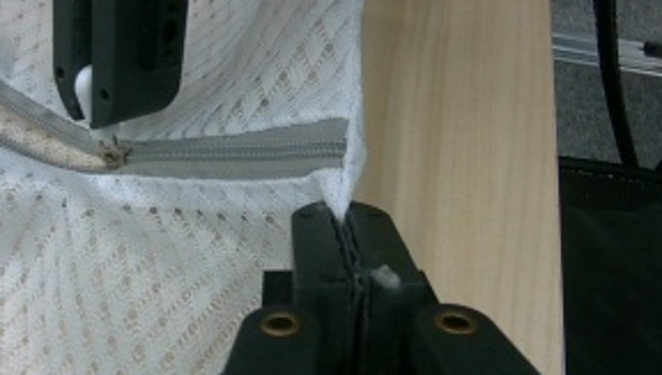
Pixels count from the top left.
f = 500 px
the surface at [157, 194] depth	12 centimetres
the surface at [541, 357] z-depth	12 centimetres
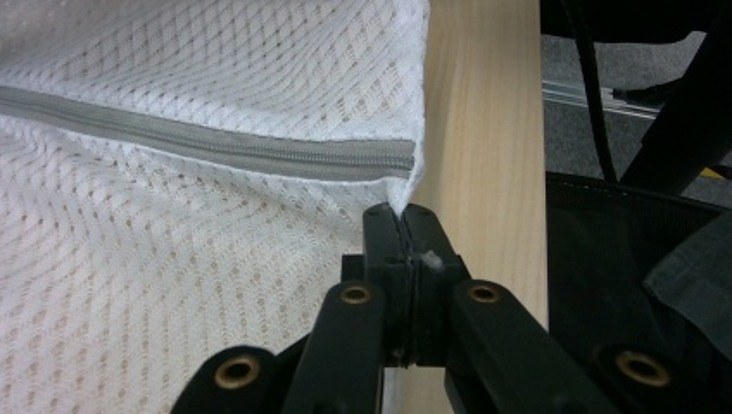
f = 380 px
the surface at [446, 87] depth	18 centimetres
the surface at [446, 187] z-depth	15 centimetres
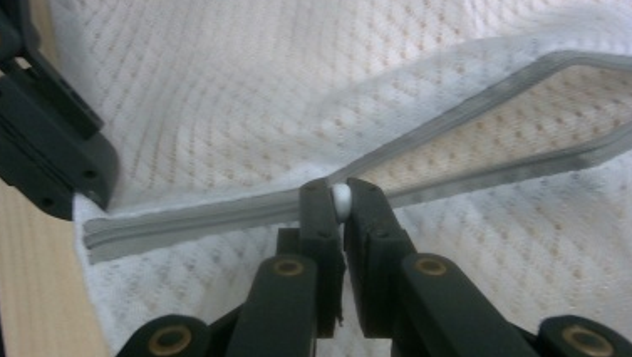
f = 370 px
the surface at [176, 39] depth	14 centimetres
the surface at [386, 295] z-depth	7 centimetres
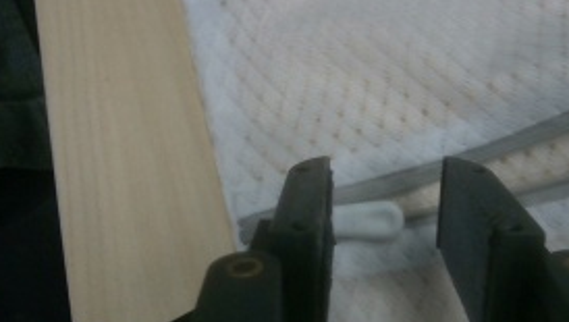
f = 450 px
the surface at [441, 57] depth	13 centimetres
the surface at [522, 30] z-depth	13 centimetres
